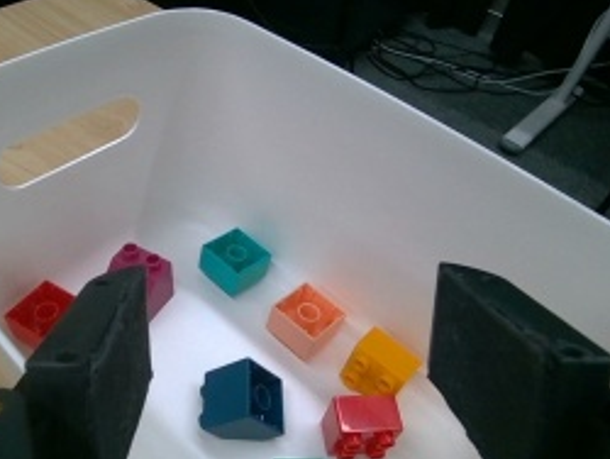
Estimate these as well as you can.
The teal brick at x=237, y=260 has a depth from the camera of 32.0 cm.
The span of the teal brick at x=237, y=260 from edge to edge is 3.7 cm.
